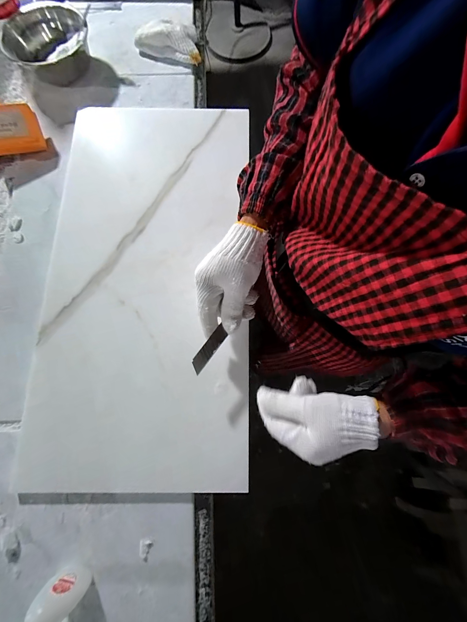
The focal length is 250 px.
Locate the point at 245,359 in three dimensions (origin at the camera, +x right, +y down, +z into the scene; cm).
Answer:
(1.9, 6.8, 35.1)

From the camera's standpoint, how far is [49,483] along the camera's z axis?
327 mm

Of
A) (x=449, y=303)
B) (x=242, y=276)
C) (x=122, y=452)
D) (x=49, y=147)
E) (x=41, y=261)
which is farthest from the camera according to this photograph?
(x=49, y=147)

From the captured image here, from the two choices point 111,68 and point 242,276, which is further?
point 111,68

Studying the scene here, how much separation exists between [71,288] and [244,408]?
0.31 metres

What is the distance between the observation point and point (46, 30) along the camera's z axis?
0.49 metres

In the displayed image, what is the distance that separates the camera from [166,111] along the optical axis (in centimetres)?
45.7

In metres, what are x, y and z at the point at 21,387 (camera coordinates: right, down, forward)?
(-0.292, 0.108, 0.369)

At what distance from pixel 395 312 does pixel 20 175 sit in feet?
2.00

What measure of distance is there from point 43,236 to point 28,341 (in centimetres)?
16.8

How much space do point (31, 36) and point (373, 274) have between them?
742mm

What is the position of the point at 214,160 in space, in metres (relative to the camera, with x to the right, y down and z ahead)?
(-0.029, -0.257, 0.429)

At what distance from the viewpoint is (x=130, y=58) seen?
1.640 ft

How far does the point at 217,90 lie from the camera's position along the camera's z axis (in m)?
1.55

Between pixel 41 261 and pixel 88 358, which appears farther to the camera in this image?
pixel 41 261

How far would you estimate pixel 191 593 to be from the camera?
0.31m

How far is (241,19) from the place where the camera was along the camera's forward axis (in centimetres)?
151.1

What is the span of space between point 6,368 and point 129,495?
25.1 cm

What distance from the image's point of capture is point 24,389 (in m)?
0.37

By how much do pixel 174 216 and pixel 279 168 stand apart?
0.19 meters

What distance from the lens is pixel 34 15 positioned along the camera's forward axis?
0.48 m

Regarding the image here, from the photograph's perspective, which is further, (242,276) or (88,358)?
(88,358)

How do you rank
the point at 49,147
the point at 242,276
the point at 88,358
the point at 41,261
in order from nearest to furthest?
the point at 242,276
the point at 88,358
the point at 41,261
the point at 49,147
